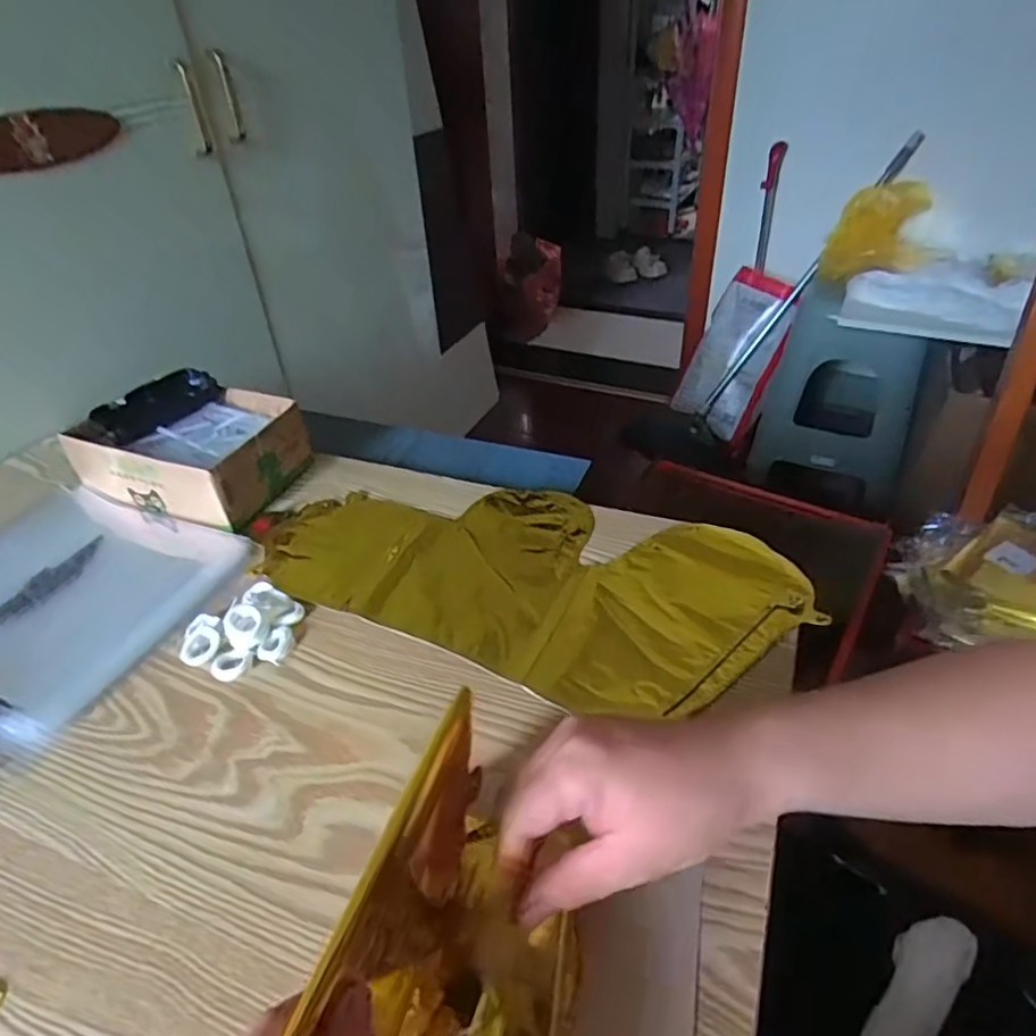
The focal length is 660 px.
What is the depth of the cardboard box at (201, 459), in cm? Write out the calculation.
Opposite edges: (90, 414), (297, 477)
True size ~ 20.9 cm
Size in the image = sqrt((297 - 90)**2 + (477 - 414)**2) = 216 px
Distance = focal length * true size / size in the image = 660 * 20.9 / 216 = 63.9 cm
